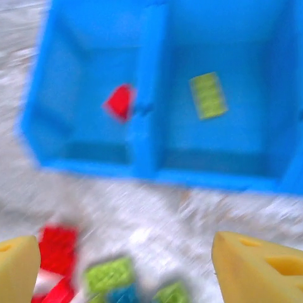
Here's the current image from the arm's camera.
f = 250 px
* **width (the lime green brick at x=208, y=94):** 1.5 inches
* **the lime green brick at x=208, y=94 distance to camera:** 13.4 inches
